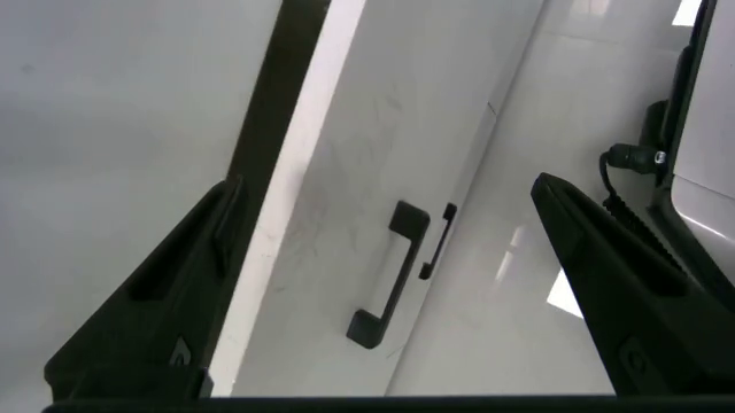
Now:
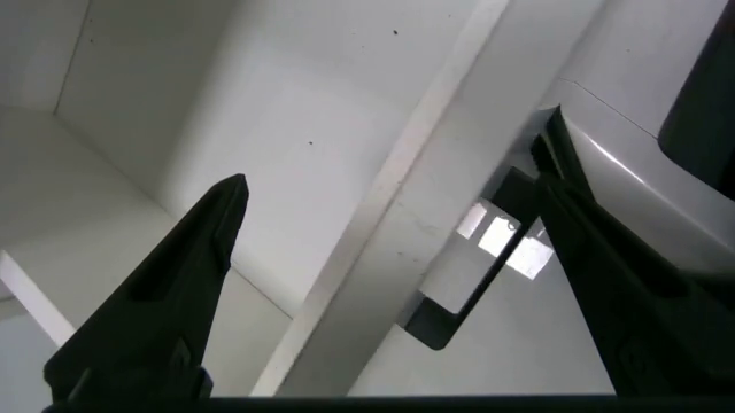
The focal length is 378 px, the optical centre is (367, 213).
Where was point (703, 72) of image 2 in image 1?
out of view
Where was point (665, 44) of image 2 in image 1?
out of view
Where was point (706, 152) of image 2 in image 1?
out of view
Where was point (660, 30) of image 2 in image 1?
out of view
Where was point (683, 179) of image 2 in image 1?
out of view
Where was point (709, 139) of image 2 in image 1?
out of view
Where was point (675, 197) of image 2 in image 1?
out of view
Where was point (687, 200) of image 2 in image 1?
out of view
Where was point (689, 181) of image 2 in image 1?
out of view
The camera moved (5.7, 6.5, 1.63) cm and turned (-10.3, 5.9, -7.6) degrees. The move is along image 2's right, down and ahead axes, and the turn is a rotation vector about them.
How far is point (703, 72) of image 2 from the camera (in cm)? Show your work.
In image 1: out of view, so can't triangulate
Depth by eye ≈ 32.3 cm
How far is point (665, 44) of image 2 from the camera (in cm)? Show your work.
In image 1: out of view, so can't triangulate
Depth by eye ≈ 33.2 cm
